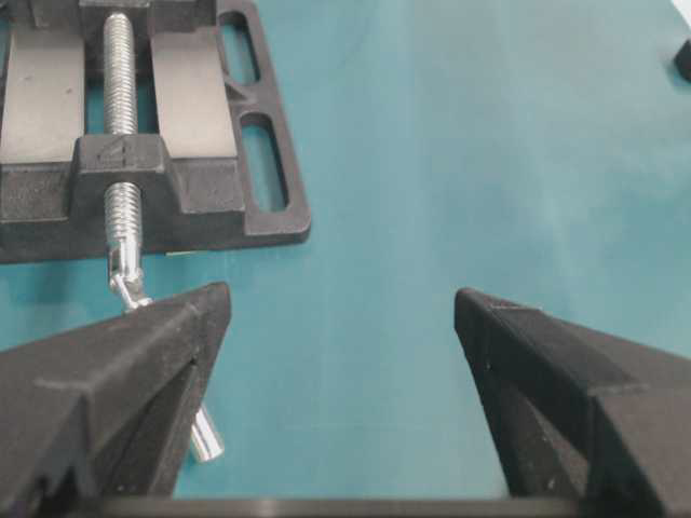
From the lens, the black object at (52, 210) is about 28.4 centimetres away.
